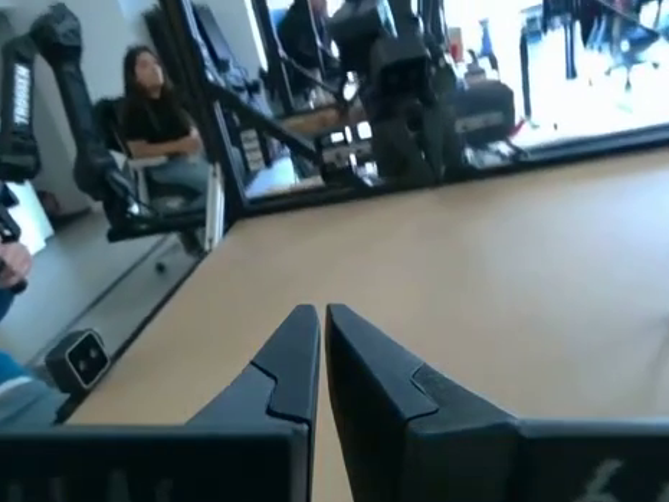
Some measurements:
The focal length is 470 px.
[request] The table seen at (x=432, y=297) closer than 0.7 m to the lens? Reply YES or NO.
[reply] YES.
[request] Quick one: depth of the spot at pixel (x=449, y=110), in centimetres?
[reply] About 43.1 cm.
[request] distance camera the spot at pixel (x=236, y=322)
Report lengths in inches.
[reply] About 19.3 in.
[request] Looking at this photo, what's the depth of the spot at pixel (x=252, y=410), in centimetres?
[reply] About 6.1 cm.
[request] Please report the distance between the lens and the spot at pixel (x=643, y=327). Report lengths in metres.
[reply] About 0.366 m.
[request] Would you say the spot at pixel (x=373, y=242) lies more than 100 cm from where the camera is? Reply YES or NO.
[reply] NO.
